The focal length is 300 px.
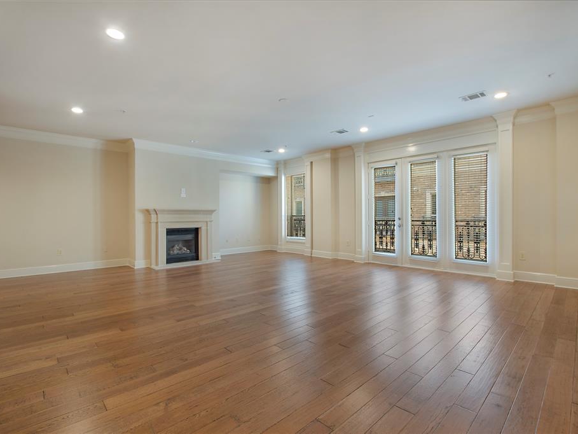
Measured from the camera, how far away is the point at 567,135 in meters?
4.42

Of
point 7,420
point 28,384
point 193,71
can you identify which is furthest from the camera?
point 193,71

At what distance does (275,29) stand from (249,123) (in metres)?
2.70

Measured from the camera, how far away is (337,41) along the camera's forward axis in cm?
284

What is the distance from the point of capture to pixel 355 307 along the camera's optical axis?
362cm

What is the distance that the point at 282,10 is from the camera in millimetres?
2404

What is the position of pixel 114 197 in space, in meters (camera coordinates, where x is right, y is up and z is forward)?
(-3.87, 0.43, 6.74)

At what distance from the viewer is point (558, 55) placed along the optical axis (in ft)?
10.2

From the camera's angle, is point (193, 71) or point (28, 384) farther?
point (193, 71)

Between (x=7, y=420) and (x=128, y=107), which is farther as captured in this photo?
(x=128, y=107)

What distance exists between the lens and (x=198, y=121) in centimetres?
526

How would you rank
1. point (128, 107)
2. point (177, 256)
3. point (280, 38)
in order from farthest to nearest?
point (177, 256)
point (128, 107)
point (280, 38)

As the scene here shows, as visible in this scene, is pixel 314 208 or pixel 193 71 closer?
pixel 193 71

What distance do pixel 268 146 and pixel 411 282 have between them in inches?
170

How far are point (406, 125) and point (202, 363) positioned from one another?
5.14 metres

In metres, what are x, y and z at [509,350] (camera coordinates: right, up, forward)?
(1.80, -1.09, 2.44)

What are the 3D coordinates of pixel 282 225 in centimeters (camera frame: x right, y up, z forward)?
(-21, -26, 913)

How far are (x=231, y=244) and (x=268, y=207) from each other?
1732mm

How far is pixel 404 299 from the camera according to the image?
393 centimetres

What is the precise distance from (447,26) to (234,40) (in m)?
1.89

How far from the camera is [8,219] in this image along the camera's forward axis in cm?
554

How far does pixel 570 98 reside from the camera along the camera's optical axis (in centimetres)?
433

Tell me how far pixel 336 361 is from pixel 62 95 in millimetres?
4687
